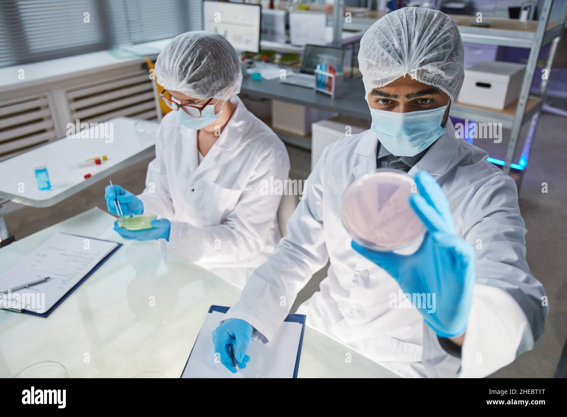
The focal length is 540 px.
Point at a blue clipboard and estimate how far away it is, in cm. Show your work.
Location: (288, 319)
Opposite edges: (197, 335), (302, 333)
Apparent size = √((302 − 197)² + (335 − 333)²) = 105 px
Physical size ≈ 19.2 cm
Depth = focal length × physical size ÷ apparent size = 540 × 19.2 ÷ 105 = 98.7 cm
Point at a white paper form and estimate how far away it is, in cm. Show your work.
Location: (257, 352)
Opposite edges: (189, 357), (297, 351)
Apparent size = √((297 − 189)² + (357 − 351)²) = 108 px
Physical size ≈ 18.1 cm
Depth = focal length × physical size ÷ apparent size = 540 × 18.1 ÷ 108 = 90.5 cm
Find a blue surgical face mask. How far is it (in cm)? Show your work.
Location: (408, 130)
Opposite edges: (370, 129), (442, 128)
Apparent size = √((442 − 370)² + (129 − 128)²) = 72 px
Physical size ≈ 12.9 cm
Depth = focal length × physical size ÷ apparent size = 540 × 12.9 ÷ 72 = 96.8 cm
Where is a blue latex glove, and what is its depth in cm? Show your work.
Location: (434, 262)
Opposite edges: (415, 175), (449, 336)
Apparent size = √((449 − 415)² + (336 − 175)²) = 165 px
Physical size ≈ 21.3 cm
Depth = focal length × physical size ÷ apparent size = 540 × 21.3 ÷ 165 = 69.7 cm
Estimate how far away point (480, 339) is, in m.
0.700
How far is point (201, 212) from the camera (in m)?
1.332
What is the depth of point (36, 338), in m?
0.954
